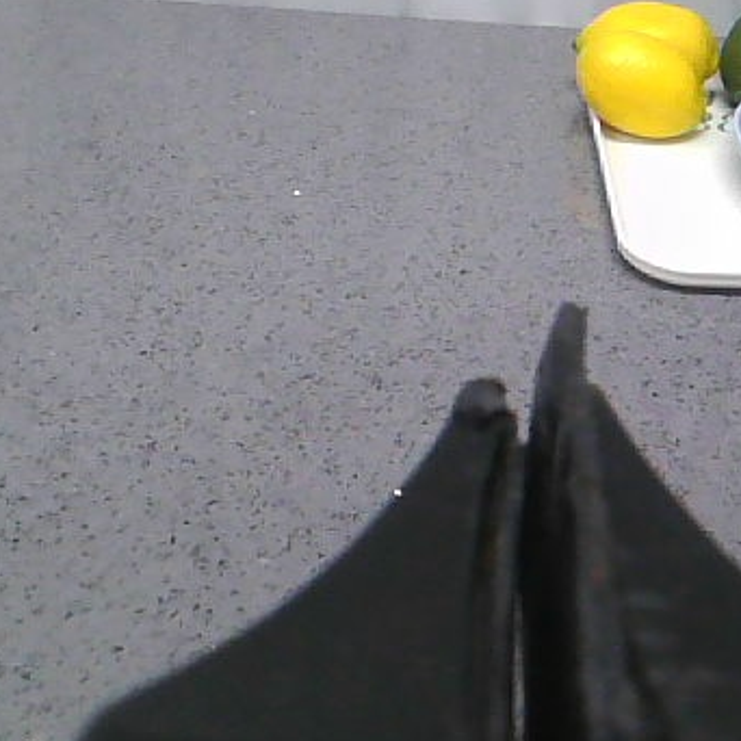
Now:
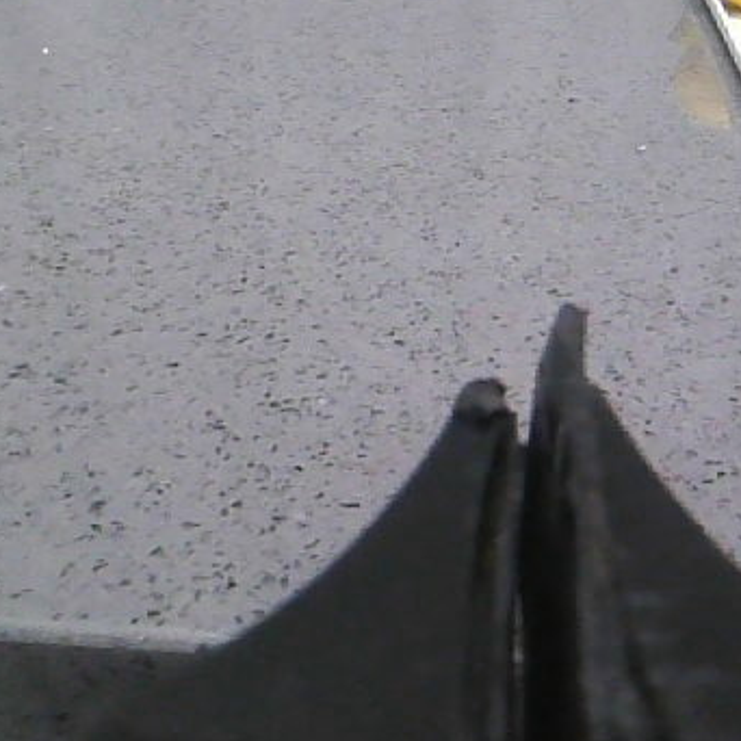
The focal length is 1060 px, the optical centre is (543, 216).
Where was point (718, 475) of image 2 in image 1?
hidden
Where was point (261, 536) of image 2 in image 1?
out of view
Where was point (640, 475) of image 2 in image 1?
on the gripper
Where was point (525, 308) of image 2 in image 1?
hidden
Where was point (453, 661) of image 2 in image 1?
on the gripper
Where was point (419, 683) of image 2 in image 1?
on the gripper
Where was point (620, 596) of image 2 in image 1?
on the gripper
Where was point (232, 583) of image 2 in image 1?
out of view
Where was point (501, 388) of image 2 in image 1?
on the gripper
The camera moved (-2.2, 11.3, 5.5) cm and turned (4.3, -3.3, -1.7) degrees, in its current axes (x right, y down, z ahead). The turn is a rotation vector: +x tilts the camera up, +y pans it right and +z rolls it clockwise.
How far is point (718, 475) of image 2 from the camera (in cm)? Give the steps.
Match in image 1: hidden, so can't triangulate
Estimated depth ~ 23.6 cm
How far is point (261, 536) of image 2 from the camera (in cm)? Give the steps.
Match in image 1: out of view, so can't triangulate
Estimated depth ~ 20.9 cm
